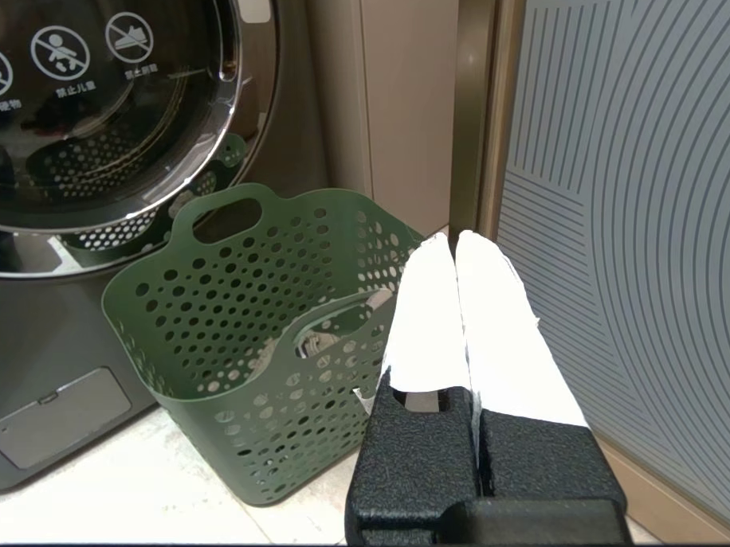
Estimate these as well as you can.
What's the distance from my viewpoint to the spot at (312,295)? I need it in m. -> ~0.883 metres
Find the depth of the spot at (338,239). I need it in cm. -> ~83.9 centimetres
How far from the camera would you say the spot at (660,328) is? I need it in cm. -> ~50.8 centimetres
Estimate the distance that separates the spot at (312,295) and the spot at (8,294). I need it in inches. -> ~16.1 inches
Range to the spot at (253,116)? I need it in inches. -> ~29.0 inches
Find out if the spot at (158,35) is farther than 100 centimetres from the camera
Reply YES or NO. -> NO
